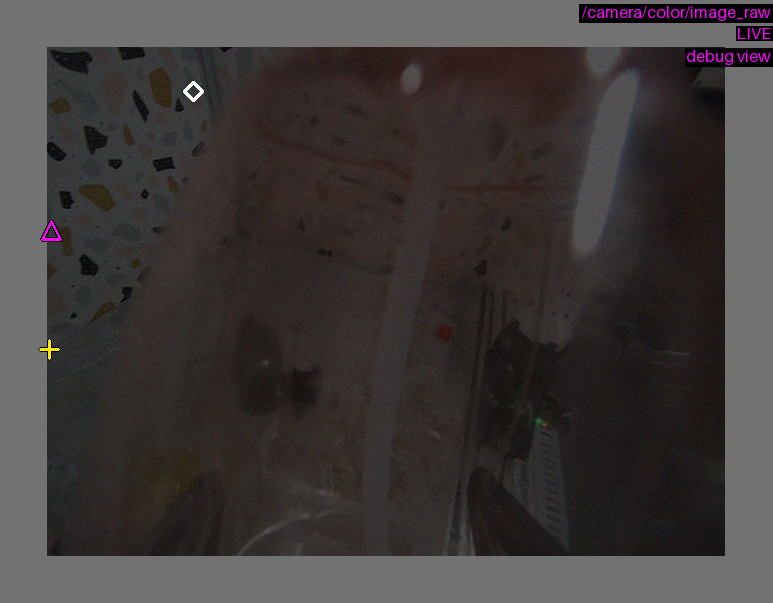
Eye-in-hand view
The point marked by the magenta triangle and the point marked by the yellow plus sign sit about twenty centimetres from each other.
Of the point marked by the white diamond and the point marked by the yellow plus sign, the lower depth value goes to the point marked by the yellow plus sign.
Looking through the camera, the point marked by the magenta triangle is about forty-six centimetres away.
